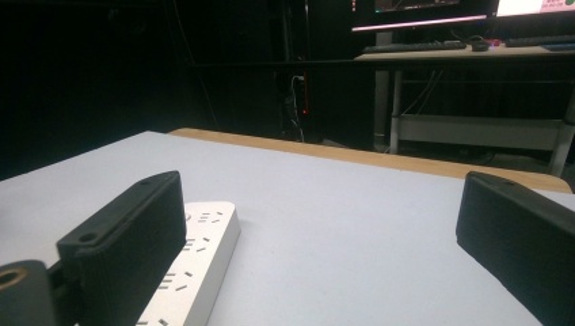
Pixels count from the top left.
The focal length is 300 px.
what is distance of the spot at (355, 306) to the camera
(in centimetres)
about 22.4 cm
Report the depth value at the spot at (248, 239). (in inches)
about 12.3 in
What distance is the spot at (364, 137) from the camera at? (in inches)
about 83.4 in
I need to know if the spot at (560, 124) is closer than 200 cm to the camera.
yes
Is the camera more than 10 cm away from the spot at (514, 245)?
no
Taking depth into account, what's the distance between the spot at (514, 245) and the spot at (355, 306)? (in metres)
about 0.176 m
